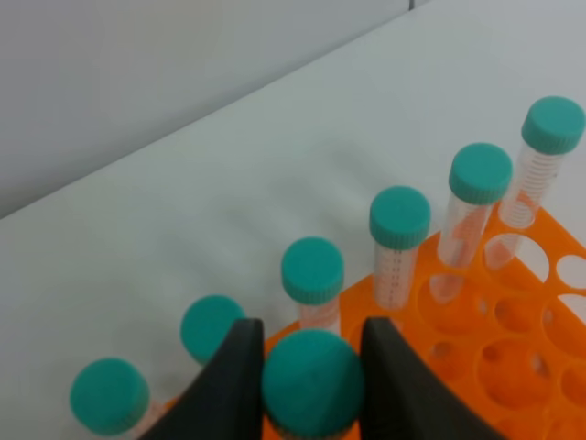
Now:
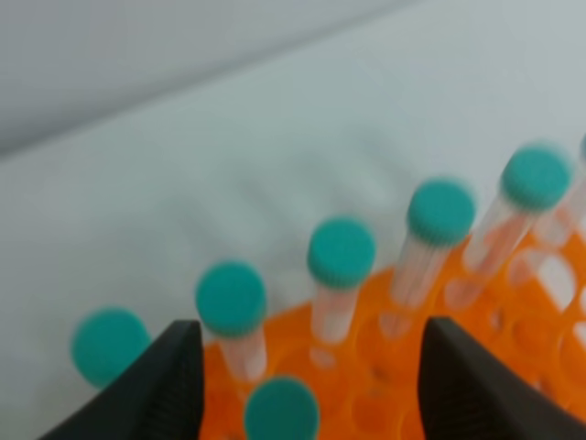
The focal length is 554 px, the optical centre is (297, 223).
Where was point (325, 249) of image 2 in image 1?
[296, 270]
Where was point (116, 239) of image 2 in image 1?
[111, 285]
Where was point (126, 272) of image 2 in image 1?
[125, 316]
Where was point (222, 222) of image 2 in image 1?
[209, 253]
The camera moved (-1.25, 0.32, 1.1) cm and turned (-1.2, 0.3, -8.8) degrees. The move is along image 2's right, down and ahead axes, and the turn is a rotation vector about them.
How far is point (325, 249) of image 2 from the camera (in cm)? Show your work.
In image 1: (296, 270)
Lens distortion: small
Without the rotation = (296, 270) rotated by (1.2, -0.3, 8.8) degrees = (287, 257)
Disparity in x = 287 - 325 = -38 px
Pixels from centre = 287 - 297 = -10 px
Depth = (focal length · move right - pixels from centre · move ahead) / disparity = (554 · (-1.25) - (-10) · 1.1) / (-38) = (-692.5 - (-11)) / (-38) = -681.5 / (-38) = 17.9 cm
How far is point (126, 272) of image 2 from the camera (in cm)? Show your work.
In image 1: (125, 316)
Lens distortion: small
Without the rotation = (125, 316) rotated by (1.2, -0.3, 8.8) degrees = (111, 277)
Disparity in x = 111 - 126 = -15 px
Pixels from centre = 111 - 297 = -186 px
Depth = (focal length · move right - pixels from centre · move ahead) / disparity = (554 · (-1.25) - (-186) · 1.1) / (-15) = (-692.5 - (-204.6)) / (-15) = -487.9 / (-15) = 32.5 cm
